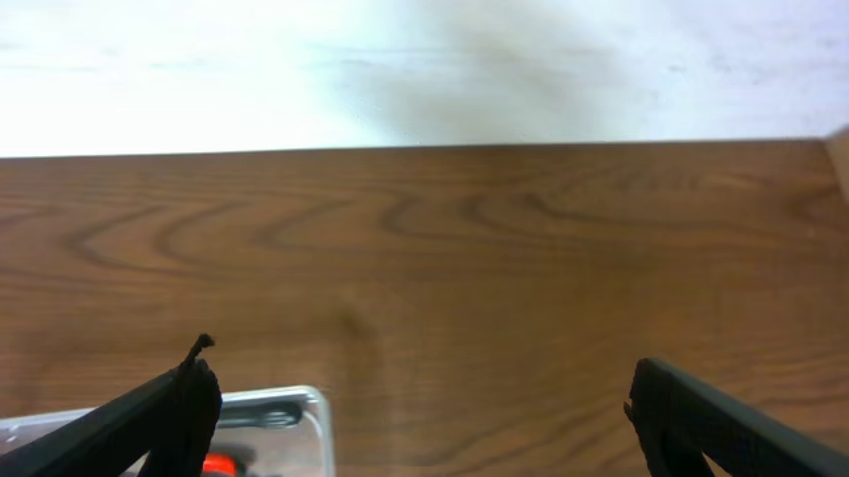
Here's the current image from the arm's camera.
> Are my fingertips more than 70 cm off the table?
nope
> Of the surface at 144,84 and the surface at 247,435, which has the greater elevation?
the surface at 144,84
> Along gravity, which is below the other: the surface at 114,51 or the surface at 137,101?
the surface at 137,101
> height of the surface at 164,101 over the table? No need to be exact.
11 cm
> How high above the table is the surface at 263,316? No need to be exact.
0 cm
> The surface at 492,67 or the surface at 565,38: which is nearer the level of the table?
the surface at 492,67
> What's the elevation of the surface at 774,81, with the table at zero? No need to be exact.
12 cm
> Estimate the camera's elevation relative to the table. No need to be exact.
45 cm
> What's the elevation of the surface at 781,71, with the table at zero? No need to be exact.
13 cm
